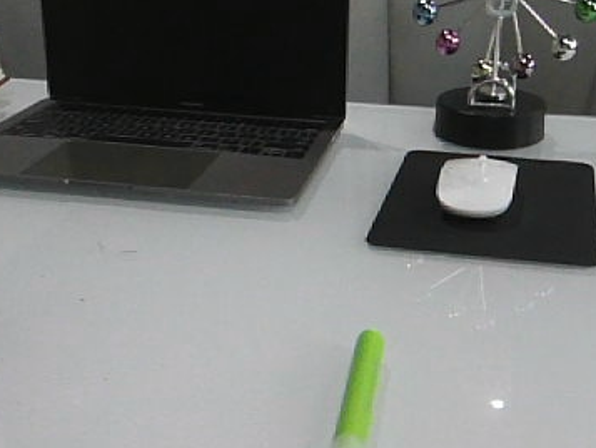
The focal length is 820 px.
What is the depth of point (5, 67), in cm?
116.9
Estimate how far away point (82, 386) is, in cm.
42.2
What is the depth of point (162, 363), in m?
0.441
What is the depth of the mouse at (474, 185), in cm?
60.4
